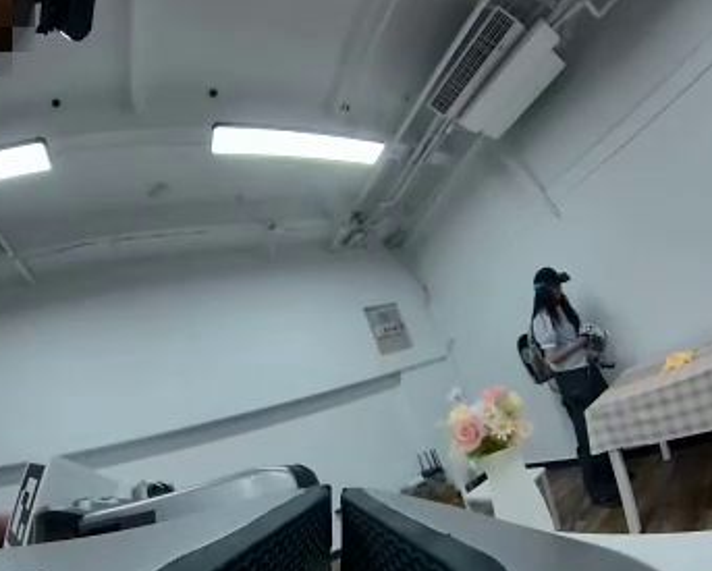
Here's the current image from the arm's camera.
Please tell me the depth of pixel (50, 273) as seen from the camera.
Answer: I'd estimate 2.125 m.
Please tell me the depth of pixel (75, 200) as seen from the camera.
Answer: I'd estimate 1.935 m.
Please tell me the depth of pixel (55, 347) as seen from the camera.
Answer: I'd estimate 1.894 m.
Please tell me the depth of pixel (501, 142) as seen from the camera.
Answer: I'd estimate 2.711 m.
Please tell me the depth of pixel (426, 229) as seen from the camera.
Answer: I'd estimate 3.612 m.
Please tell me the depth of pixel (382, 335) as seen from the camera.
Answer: I'd estimate 3.237 m.
